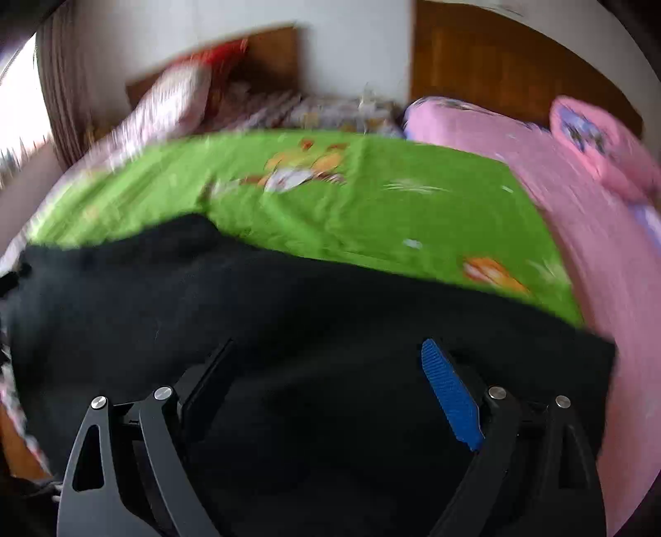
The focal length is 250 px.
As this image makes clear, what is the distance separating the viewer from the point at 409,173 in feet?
0.91

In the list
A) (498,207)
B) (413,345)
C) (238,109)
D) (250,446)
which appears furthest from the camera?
(238,109)

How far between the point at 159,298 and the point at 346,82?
1.47 m

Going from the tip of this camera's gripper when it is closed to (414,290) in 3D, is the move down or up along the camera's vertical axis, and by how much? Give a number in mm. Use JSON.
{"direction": "up", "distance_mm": 27}

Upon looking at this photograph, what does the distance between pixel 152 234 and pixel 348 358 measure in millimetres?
209

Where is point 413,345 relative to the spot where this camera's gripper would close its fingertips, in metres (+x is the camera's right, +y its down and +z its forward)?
(0.046, 0.002, 0.003)

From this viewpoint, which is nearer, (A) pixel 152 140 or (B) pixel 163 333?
(B) pixel 163 333

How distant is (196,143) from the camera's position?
16.24 inches

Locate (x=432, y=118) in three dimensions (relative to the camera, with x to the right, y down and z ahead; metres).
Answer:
(0.360, -0.540, 0.706)

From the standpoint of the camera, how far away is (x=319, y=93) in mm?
1200

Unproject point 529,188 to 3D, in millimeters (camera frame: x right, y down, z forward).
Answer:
(449, -194, 413)

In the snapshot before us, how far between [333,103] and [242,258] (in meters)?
1.27

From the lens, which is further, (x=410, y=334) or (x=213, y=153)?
(x=213, y=153)

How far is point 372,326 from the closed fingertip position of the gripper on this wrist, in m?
0.03

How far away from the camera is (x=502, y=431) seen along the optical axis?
4.6 centimetres

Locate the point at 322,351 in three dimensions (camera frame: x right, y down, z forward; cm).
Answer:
(-0.3, 4.1, 13.4)

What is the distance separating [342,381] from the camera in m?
0.12

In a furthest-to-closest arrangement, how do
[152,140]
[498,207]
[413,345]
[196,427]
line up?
1. [152,140]
2. [498,207]
3. [413,345]
4. [196,427]

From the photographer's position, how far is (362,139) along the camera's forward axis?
1.134ft

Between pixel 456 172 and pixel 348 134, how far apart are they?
0.18 m

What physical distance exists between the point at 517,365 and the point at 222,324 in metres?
0.18

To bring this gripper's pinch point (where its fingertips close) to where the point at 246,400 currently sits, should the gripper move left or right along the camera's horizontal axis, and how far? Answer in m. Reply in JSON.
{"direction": "left", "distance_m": 0.043}

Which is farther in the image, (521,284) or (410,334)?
(521,284)

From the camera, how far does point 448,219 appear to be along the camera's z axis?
22.6 centimetres

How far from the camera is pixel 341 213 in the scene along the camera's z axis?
0.24 m

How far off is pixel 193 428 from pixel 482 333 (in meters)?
0.15

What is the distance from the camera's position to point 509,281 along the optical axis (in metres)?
0.18
